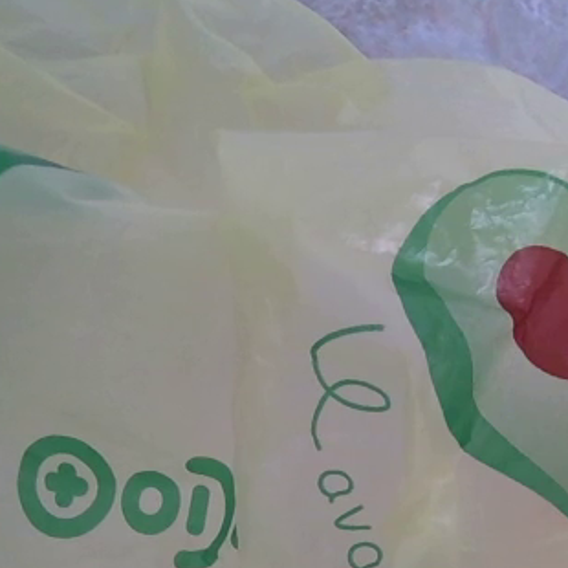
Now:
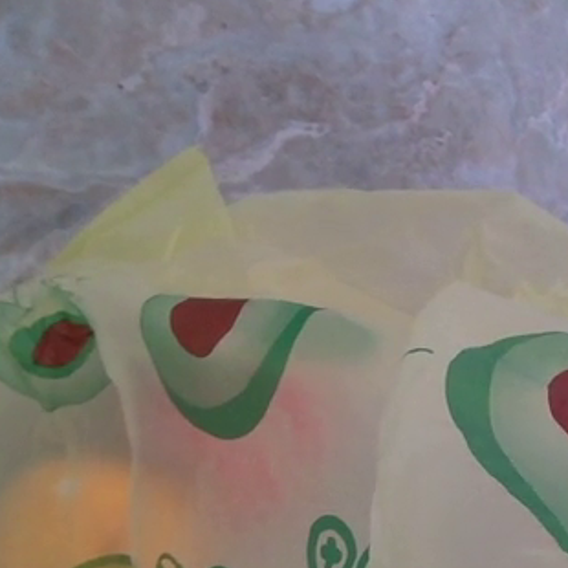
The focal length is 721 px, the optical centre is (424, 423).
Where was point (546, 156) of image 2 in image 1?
[521, 26]
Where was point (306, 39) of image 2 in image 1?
out of view
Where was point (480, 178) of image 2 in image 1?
[442, 41]
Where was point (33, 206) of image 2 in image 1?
out of view
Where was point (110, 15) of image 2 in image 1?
out of view
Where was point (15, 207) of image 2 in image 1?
out of view
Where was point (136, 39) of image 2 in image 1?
out of view
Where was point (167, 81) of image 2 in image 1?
out of view
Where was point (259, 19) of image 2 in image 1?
out of view
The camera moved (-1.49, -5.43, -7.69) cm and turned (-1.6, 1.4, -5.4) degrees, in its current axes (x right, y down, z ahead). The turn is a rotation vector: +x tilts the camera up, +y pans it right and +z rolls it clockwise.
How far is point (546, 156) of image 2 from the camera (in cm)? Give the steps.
In image 1: (521, 26)
Lens distortion: small
Without the rotation = (521, 26) rotated by (1.6, -1.4, 5.4) degrees = (543, 11)
Parallax in y = 11 − 156 = -145 px
Pixels from centre = 11 − 423 = -412 px
Depth = (focal length × move down − pixels from centre × move ahead) ÷ parallax = (721 × (-5.43) − (-412) × (-7.69)) ÷ (-145) = (-3915.03 − 3168.28) ÷ (-145) = -7083.31 ÷ (-145) = 48.9 cm
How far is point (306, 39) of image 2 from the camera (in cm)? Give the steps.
In image 1: out of view, so can't triangulate
Depth ≈ 34.9 cm
